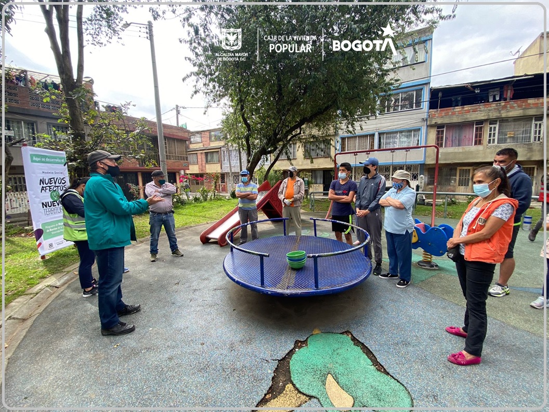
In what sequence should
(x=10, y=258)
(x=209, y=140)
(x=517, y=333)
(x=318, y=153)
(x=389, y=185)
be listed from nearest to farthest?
(x=517, y=333) < (x=10, y=258) < (x=389, y=185) < (x=318, y=153) < (x=209, y=140)

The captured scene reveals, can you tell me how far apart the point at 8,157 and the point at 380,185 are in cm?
942

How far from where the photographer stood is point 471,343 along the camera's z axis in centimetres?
192

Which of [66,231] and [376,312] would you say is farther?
[66,231]

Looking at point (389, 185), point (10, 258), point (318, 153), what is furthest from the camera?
point (318, 153)

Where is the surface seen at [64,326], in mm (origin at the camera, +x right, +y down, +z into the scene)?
(-2346, 1349, 2629)

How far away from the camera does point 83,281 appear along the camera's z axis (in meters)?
3.29

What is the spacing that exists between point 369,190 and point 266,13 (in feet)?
17.3

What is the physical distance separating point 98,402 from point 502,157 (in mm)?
4464

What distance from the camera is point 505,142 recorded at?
1466 cm

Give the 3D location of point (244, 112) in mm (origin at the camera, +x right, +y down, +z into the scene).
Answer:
(-1154, -3602, 9094)

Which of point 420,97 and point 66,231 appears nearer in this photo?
point 66,231

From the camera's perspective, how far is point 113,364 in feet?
6.73

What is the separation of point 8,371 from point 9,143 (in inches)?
244

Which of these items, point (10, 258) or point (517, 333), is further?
point (10, 258)

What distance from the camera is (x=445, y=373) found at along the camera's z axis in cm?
184

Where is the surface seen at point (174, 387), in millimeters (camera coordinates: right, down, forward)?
(-757, 1381, 1791)

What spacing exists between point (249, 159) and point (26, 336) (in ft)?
27.9

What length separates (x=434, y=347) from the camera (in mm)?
2125

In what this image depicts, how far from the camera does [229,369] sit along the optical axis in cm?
195

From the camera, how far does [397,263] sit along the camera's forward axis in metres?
3.51

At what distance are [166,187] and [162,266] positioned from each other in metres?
1.51

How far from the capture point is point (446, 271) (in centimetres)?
377
